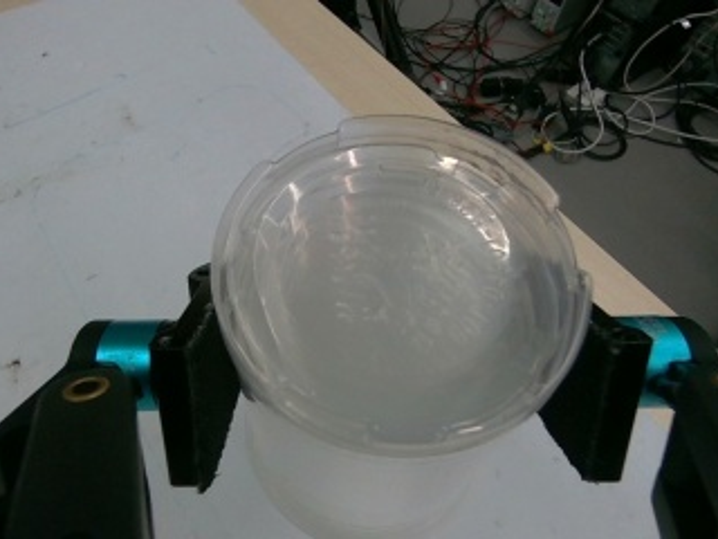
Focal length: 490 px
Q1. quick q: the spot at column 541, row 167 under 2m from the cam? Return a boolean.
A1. true

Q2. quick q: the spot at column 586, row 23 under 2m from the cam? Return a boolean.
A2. true

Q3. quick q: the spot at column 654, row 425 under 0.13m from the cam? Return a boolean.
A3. false

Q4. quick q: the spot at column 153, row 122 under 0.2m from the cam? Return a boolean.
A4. false

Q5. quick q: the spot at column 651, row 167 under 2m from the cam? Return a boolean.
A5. true

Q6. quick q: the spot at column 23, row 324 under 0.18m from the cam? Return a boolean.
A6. false

